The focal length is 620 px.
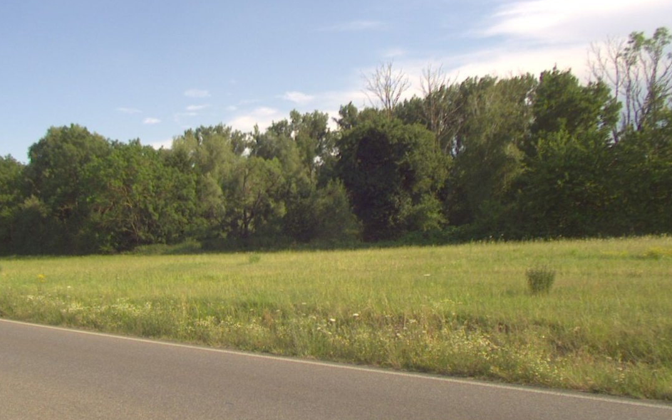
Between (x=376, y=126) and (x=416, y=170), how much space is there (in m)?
5.65

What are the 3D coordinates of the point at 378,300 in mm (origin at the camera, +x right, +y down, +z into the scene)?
(761, 1643, 11851)

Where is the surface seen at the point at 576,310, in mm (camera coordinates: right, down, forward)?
(3563, 1489, 10013)

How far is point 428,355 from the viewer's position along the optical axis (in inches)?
338

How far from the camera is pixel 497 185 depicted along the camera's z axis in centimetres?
5444

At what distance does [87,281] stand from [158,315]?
9689mm

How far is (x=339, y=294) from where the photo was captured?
41.4 feet

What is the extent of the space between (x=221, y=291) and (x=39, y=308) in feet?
14.2

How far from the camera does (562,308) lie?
33.6 feet

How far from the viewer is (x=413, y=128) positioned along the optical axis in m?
62.3

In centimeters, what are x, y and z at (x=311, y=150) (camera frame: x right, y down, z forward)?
(-289, -648, 7101)

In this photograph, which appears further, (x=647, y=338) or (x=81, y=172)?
(x=81, y=172)

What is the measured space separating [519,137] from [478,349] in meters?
49.1

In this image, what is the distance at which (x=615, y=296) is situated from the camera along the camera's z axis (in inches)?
445

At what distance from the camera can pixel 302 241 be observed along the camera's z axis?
194 feet

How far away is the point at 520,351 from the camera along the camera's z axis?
26.3 feet

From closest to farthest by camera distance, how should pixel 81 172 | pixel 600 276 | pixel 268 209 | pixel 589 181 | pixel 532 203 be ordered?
pixel 600 276, pixel 589 181, pixel 532 203, pixel 268 209, pixel 81 172

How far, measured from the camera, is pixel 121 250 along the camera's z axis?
7397 cm

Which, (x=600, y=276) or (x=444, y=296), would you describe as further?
(x=600, y=276)

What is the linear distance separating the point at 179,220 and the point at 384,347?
230 feet

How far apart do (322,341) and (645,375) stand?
13.7 feet

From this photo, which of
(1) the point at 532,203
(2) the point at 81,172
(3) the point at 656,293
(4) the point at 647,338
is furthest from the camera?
(2) the point at 81,172

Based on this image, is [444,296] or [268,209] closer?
[444,296]
